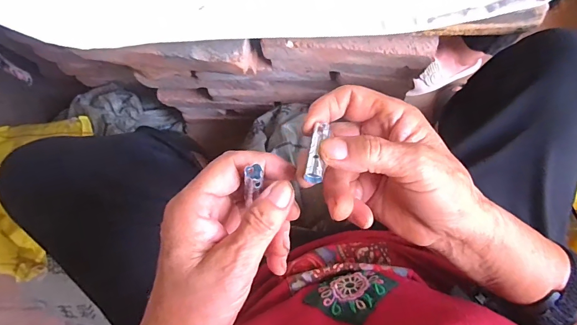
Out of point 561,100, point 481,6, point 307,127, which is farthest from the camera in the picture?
point 481,6

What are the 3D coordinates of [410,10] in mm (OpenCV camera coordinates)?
(145, -179, 403)

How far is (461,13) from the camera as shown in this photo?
39.0 centimetres

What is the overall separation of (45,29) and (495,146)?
0.509 m

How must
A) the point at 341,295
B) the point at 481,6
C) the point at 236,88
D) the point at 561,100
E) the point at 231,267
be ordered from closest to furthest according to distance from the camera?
the point at 231,267 → the point at 341,295 → the point at 561,100 → the point at 481,6 → the point at 236,88

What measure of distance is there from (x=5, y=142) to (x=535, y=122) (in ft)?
4.182

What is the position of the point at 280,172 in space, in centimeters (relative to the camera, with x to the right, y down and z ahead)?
(-0.4, 0.6, 22.0)

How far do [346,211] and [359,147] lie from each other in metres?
0.037

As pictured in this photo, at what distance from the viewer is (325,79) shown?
23.30 inches

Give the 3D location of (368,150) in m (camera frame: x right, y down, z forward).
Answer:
(0.046, -0.007, 0.195)

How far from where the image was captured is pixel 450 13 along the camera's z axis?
39.9 cm

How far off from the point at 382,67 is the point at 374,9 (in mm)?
119

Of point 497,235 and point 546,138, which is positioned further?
point 546,138

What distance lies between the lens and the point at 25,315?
1.149 metres

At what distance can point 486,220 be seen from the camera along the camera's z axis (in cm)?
21.7

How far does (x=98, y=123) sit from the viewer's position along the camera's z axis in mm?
876

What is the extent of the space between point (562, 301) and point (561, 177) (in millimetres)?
182

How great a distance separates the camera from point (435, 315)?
24.8 centimetres

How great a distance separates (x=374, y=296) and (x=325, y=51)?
1.039 feet

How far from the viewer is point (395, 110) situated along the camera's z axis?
221 mm

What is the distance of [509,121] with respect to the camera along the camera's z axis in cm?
35.7

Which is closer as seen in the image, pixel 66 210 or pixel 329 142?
pixel 329 142

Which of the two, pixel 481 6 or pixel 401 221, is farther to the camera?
pixel 481 6
